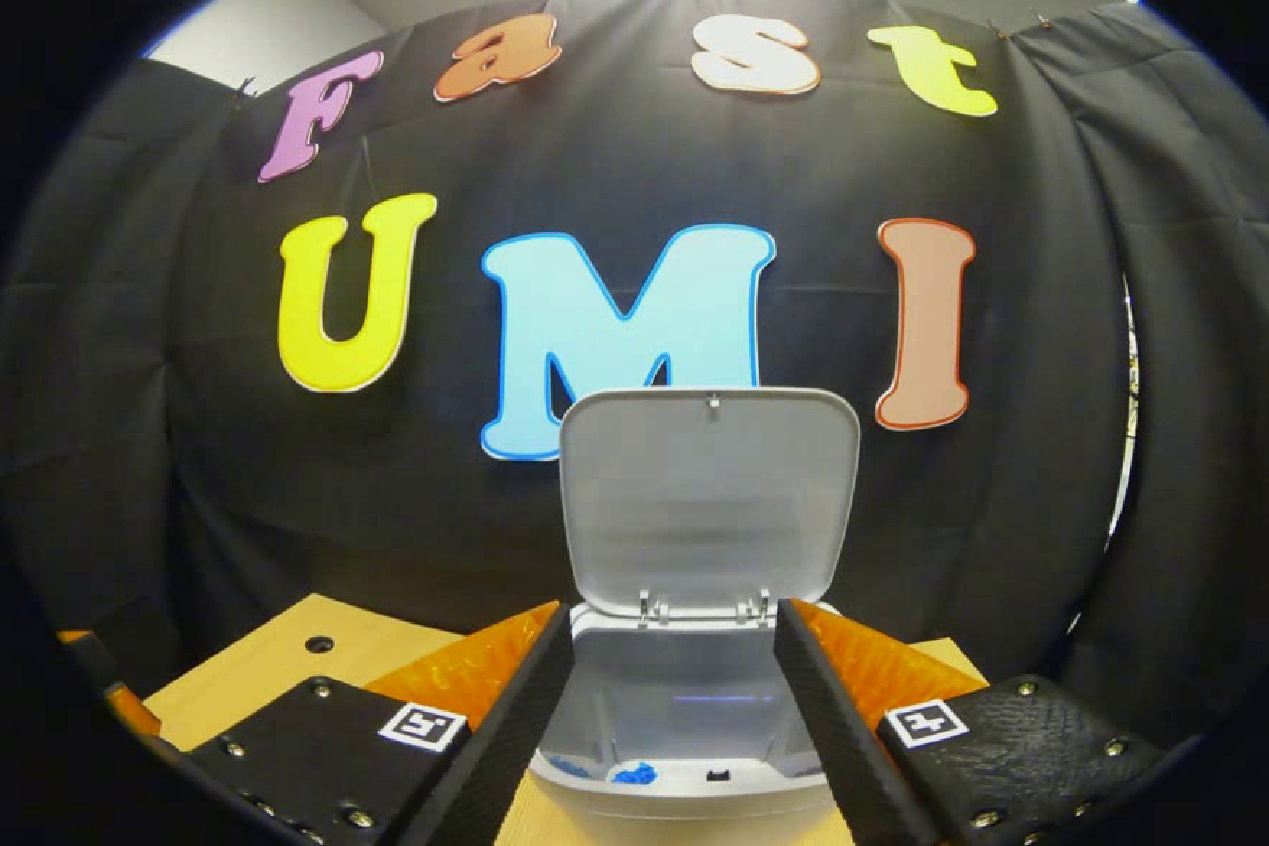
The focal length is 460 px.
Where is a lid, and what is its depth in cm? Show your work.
Location: (703, 468)
Edges: (562, 500), (851, 500)
Span in pixels = 851 − 562 = 289 px
Physical span ≈ 19.2 cm
Depth = focal length × physical span / span in pixels = 460 × 19.2 / 289 = 30.6 cm
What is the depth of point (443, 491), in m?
0.544
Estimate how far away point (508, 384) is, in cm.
50.9
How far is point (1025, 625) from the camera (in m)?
0.531
